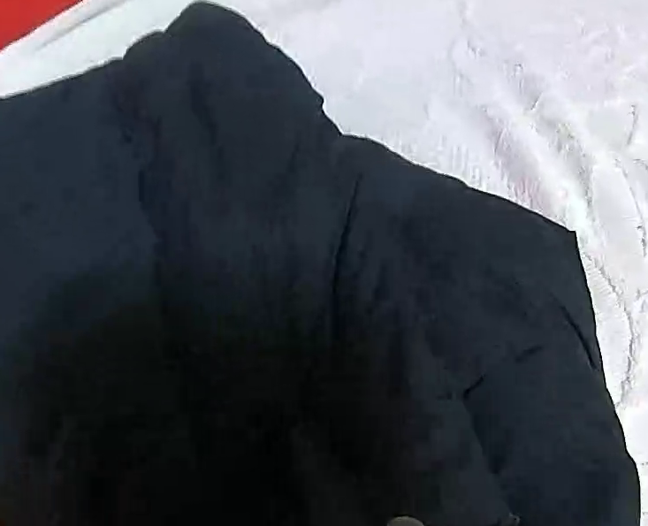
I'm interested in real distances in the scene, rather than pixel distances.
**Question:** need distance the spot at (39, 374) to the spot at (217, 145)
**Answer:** Straight line: 0.080 meters.

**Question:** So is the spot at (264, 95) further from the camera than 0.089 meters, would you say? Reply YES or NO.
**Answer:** YES.

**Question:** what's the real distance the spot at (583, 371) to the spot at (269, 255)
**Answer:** Roughly 0.084 meters.

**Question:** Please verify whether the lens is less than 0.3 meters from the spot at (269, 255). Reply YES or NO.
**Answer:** YES.

